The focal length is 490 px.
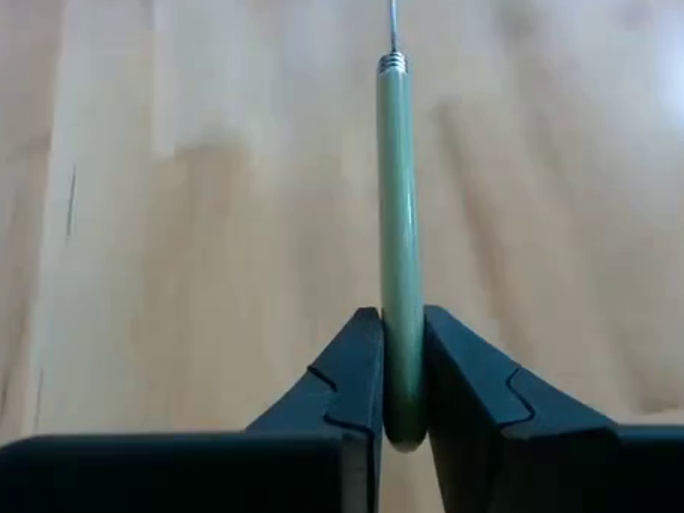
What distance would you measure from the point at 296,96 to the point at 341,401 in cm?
19.5

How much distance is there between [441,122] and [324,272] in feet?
0.303

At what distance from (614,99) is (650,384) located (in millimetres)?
137

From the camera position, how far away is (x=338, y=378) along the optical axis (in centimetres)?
7.3

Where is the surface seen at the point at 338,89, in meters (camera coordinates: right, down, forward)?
(-0.002, -0.081, 0.236)

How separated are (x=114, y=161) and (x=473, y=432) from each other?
8.11 inches

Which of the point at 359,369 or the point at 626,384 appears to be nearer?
the point at 359,369

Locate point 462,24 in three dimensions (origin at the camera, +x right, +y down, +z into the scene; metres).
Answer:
(0.064, -0.122, 0.252)

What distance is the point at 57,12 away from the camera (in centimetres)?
25.8

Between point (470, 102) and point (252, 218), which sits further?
point (470, 102)

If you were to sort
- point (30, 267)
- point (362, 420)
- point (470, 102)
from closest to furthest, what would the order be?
point (362, 420), point (30, 267), point (470, 102)

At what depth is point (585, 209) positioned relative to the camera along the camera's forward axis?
20.8 centimetres

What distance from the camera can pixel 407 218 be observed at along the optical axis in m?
0.106

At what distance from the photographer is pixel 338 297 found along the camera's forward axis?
0.194 m

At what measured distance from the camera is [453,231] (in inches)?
8.05

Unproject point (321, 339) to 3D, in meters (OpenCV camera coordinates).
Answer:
(-0.008, 0.032, 0.187)

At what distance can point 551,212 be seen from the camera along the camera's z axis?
0.207m

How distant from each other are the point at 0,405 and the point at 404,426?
0.536ft

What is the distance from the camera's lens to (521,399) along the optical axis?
64 mm

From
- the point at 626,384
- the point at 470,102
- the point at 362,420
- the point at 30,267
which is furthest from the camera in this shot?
the point at 470,102

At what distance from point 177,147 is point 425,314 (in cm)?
16.5

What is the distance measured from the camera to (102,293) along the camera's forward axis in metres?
0.196

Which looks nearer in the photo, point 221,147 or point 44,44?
point 221,147
